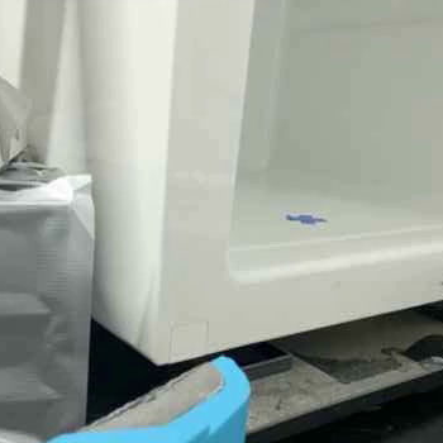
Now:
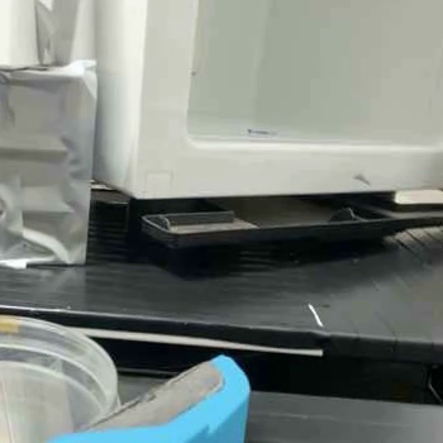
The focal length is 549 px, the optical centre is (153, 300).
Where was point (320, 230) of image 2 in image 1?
[423, 382]
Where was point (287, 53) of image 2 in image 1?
[309, 103]
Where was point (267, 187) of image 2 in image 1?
[336, 316]
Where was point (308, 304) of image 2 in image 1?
out of view
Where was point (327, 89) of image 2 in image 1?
[365, 147]
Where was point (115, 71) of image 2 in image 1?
[119, 178]
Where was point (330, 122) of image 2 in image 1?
[373, 187]
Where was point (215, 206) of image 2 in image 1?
[262, 343]
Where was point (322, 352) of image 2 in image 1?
out of view
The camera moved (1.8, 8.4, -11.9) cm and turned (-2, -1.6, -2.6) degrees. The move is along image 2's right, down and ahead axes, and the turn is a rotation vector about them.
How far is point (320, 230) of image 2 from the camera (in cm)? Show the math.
In image 1: (423, 382)
Lens distortion: small
Without the rotation = (423, 382) rotated by (2, 1.6, 2.6) degrees = (437, 376)
Disparity in y = 376 − 230 = 146 px
Pixels from centre = 376 − 300 = 76 px
Depth = (focal length × move down − pixels from centre × move ahead) ÷ disparity = (549 × 8.4 − 76 × (-11.9)) ÷ 146 = (4611.6 − (-904.4)) ÷ 146 = 5516 ÷ 146 = 37.8 cm
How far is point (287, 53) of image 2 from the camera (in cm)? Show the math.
In image 1: (309, 103)
Lens distortion: small
Without the rotation = (309, 103) rotated by (2, 1.6, 2.6) degrees = (337, 87)
Disparity in x = 337 − 287 = 50 px
Pixels from centre = 337 − 153 = 184 px
Depth = (focal length × move right − pixels from centre × move ahead) ÷ disparity = (549 × 1.8 − 184 × (-11.9)) ÷ 50 = (988.2 − (-2189.6)) ÷ 50 = 3177.8 ÷ 50 = 63.6 cm
